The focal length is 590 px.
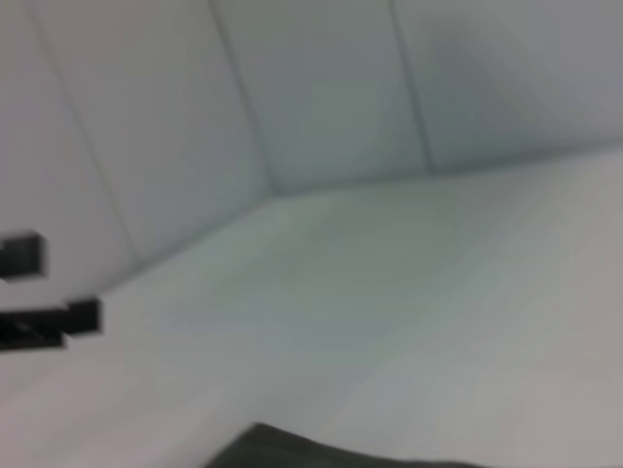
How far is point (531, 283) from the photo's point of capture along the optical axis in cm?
52.4

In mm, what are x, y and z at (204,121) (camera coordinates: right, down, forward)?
(-224, -229, 1179)

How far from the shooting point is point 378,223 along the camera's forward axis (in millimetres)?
827

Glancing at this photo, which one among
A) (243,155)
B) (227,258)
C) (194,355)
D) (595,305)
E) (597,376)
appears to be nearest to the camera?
(597,376)

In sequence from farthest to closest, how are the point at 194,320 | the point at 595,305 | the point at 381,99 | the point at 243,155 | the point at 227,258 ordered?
the point at 243,155 → the point at 381,99 → the point at 227,258 → the point at 194,320 → the point at 595,305

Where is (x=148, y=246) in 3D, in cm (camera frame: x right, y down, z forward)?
(-30.4, 1.8, 106.7)

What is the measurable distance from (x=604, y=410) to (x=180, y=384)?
34.8 centimetres

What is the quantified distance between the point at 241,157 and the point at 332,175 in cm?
20.7

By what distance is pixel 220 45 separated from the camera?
1.212 m

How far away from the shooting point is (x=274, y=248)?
2.835 ft

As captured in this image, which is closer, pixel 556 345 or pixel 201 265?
pixel 556 345

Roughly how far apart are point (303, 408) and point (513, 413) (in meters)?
0.152

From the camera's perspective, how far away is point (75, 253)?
0.954 m

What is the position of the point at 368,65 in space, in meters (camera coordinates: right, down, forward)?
(0.089, -0.297, 1.032)

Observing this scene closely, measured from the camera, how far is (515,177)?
0.829 meters

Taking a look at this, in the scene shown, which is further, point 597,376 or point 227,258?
point 227,258

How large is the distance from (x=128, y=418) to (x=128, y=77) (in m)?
0.716

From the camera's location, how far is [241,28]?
1.160 m

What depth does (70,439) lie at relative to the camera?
50.0cm

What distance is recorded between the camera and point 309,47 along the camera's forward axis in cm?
108.8

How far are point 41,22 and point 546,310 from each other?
85.9 centimetres

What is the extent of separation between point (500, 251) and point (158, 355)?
370 mm

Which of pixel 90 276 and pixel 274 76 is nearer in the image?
pixel 90 276
